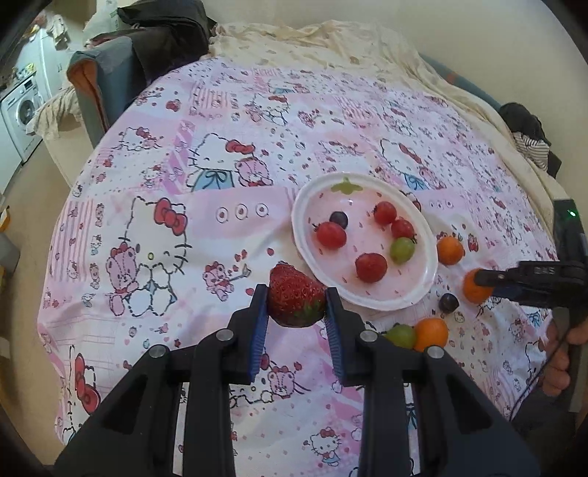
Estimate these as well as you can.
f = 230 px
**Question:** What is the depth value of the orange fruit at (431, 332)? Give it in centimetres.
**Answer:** Depth: 18.3 cm.

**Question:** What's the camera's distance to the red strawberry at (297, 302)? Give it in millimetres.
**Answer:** Depth: 105 mm.

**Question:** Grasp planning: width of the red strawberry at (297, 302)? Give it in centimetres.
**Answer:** Just about 2.9 cm.

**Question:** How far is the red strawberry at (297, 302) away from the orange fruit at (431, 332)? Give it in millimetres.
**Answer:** Around 170 mm, point to point.

